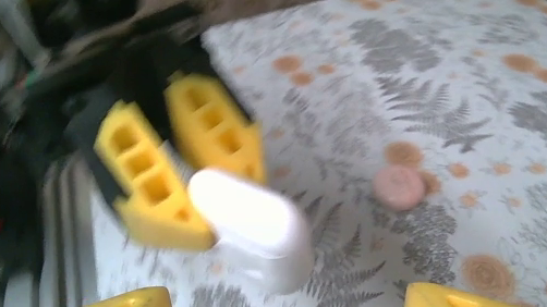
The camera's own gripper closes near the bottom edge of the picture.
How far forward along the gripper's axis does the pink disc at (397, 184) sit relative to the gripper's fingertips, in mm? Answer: Around 275 millimeters.
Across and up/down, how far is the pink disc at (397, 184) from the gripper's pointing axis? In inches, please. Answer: 4.2 inches to the right and 5.2 inches down.
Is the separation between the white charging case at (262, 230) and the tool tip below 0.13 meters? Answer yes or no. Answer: Yes.
